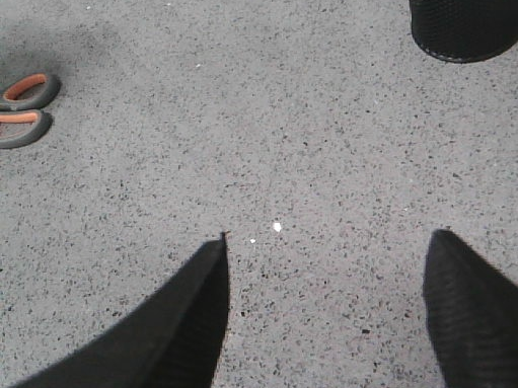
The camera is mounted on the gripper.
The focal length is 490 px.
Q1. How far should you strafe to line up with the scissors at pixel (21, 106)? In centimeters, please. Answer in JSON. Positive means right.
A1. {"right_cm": -26.3}

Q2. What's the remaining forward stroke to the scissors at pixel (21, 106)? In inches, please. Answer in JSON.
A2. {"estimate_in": 12.7}

